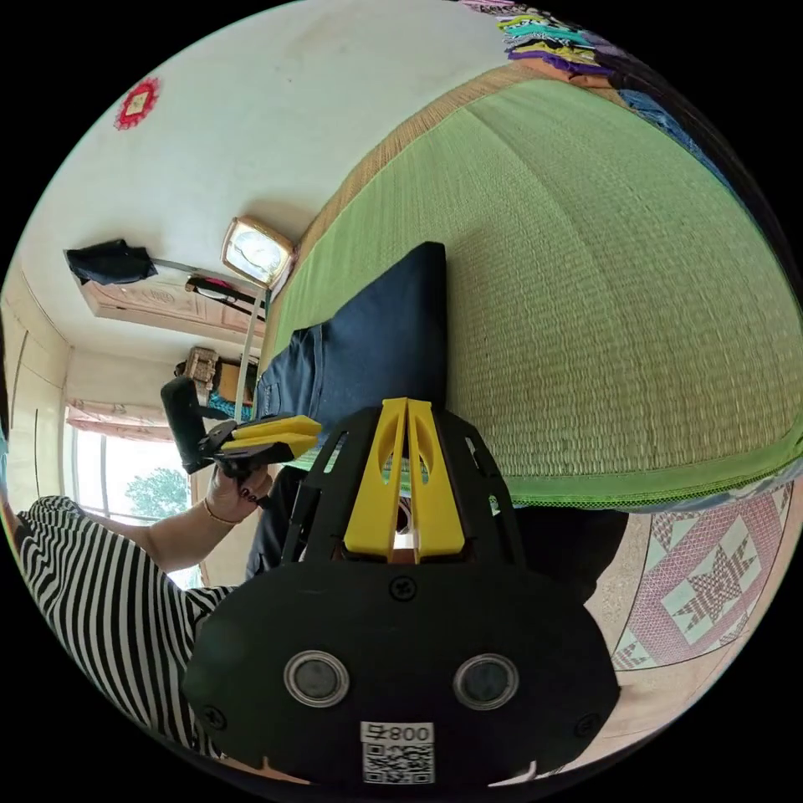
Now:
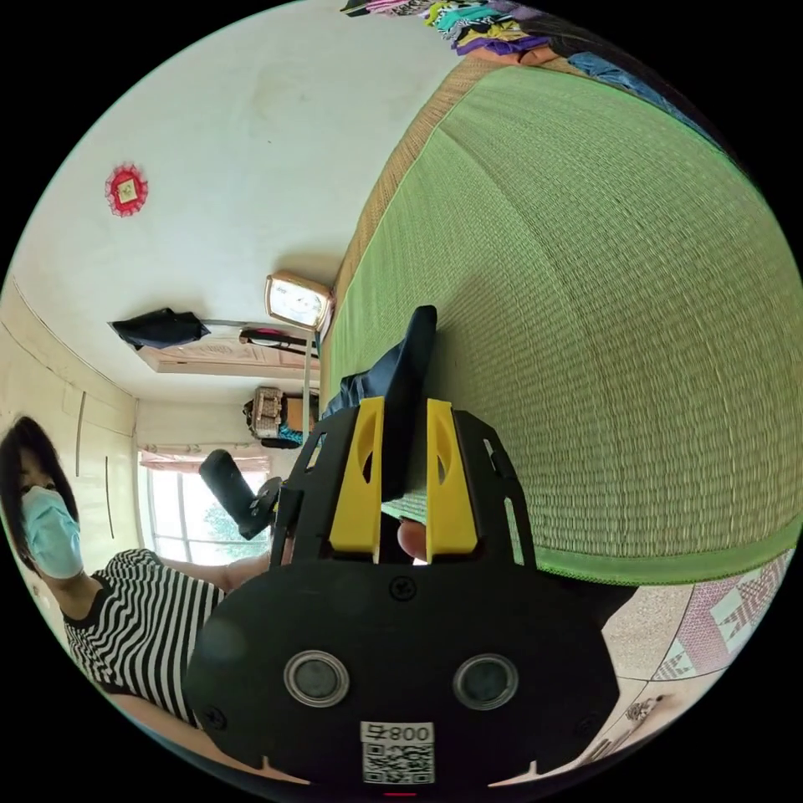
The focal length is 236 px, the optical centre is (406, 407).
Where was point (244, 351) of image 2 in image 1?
[187, 303]
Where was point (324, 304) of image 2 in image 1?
[285, 259]
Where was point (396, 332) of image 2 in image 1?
[372, 277]
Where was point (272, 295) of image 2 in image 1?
[232, 241]
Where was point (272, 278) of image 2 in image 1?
[238, 221]
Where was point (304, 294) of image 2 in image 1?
[265, 246]
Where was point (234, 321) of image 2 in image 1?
[185, 265]
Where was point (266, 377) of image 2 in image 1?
[203, 336]
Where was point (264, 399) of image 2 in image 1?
[198, 361]
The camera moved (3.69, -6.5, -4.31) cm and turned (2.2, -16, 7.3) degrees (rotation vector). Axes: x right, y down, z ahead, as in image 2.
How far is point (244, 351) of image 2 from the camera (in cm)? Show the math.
Match in image 1: (187, 303)
Lens distortion: too large to triangulate
Estimated depth: about 169.8 cm
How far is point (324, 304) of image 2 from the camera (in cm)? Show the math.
Match in image 1: (285, 259)
Lens distortion: too large to triangulate
Estimated depth: about 108.3 cm
